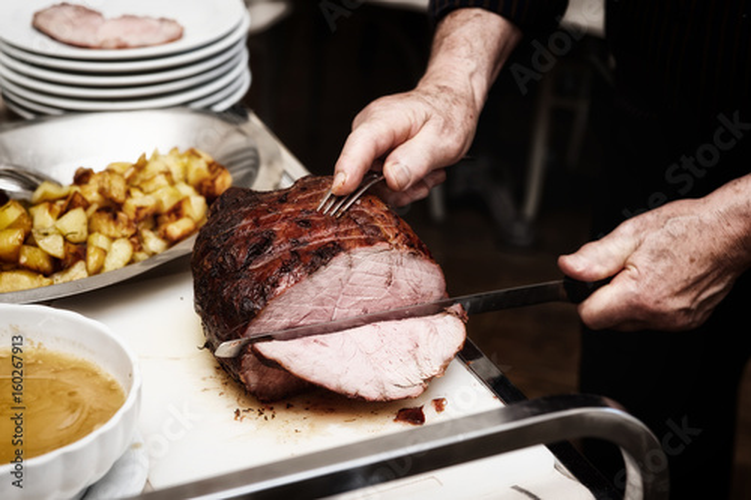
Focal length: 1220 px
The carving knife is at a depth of 1.00 m.
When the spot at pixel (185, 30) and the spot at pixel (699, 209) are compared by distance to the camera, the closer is the spot at pixel (699, 209).
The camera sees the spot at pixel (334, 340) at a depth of 0.99 m.
